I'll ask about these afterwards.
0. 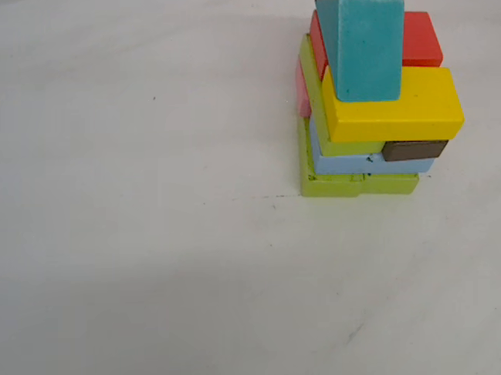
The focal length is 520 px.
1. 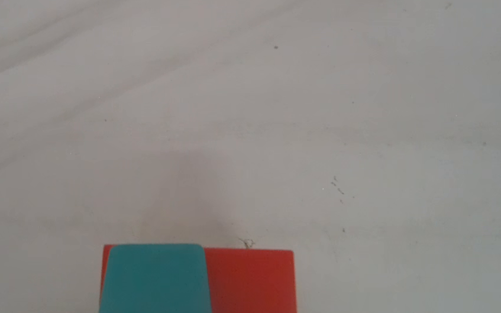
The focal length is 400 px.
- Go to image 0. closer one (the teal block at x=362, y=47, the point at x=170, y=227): the teal block at x=362, y=47
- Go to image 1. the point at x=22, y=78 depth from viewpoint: 20 cm
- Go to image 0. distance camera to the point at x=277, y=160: 28 cm
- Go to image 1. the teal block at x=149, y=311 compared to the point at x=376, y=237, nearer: the teal block at x=149, y=311
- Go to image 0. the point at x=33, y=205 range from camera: 26 cm
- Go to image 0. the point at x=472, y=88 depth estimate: 31 cm
